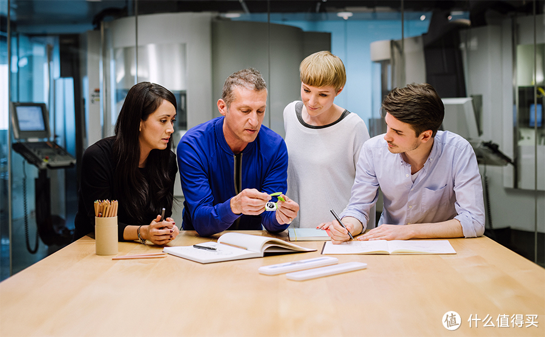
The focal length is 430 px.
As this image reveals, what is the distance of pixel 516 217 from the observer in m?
4.61

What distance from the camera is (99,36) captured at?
4.64 meters

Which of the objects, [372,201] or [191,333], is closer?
[191,333]

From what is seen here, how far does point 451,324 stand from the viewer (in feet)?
3.66

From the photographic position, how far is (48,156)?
181 inches

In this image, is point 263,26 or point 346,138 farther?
point 263,26

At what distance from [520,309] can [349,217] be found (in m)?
1.00

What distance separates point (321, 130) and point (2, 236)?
157 inches

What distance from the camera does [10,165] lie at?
181 inches

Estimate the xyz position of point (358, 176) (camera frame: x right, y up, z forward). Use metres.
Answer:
(0.47, -0.04, 2.34)

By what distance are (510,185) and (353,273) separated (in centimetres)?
379

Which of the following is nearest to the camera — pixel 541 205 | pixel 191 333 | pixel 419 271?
pixel 191 333

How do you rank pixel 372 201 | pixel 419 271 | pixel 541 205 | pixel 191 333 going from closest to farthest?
pixel 191 333
pixel 419 271
pixel 372 201
pixel 541 205

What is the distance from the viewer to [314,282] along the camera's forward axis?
1426 millimetres

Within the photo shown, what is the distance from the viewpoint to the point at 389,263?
1.65m

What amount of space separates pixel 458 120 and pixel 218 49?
2.68 m

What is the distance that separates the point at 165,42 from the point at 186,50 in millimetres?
239

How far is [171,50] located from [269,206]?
10.5 ft

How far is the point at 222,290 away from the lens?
136 centimetres

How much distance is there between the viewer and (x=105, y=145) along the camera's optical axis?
213 cm

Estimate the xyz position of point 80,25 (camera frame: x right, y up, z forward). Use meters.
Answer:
(-2.09, 1.55, 4.64)

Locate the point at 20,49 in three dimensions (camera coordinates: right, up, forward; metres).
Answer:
(-2.70, 1.27, 4.58)

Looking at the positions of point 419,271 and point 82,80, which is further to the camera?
point 82,80
